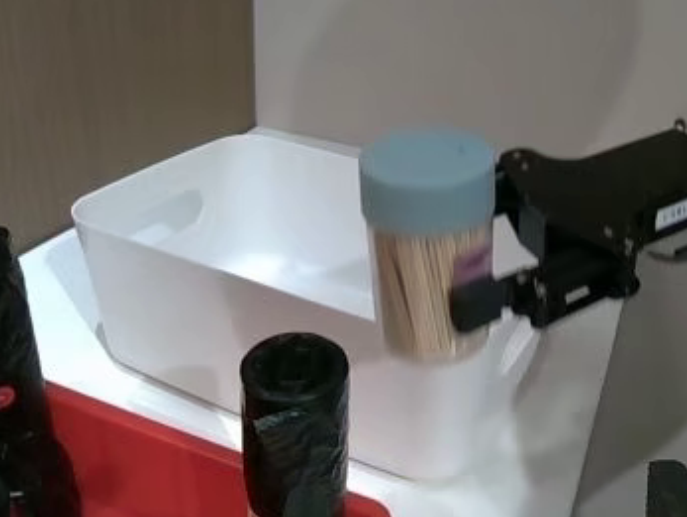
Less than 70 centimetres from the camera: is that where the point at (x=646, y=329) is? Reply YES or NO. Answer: NO.
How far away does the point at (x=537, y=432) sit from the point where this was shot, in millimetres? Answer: ~528 millimetres.
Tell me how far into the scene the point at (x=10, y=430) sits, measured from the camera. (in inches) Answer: ~15.7 inches.
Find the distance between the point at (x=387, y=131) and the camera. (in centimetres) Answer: ~93.0 centimetres.
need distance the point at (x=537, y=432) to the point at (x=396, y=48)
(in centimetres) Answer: ~50.9 centimetres.
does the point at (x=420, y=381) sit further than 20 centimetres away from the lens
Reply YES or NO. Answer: YES.
